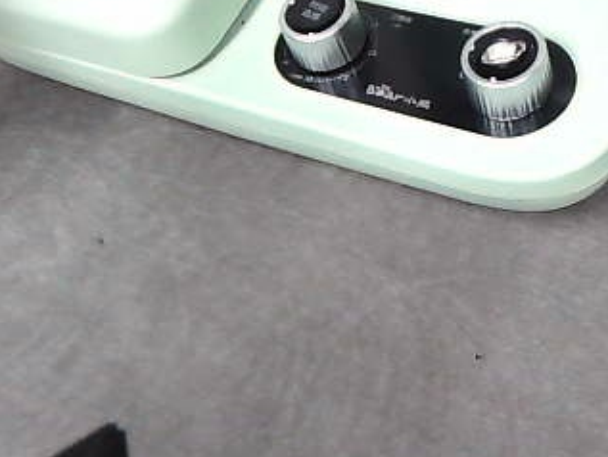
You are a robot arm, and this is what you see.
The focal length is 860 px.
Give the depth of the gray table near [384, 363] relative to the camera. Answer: About 35.4 cm from the camera.
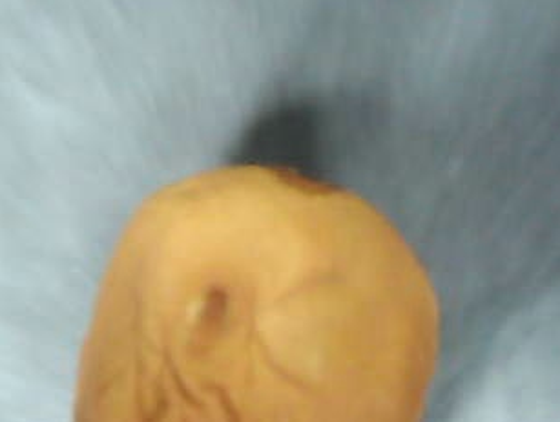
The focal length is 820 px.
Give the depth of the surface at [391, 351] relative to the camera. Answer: About 9.7 cm from the camera.
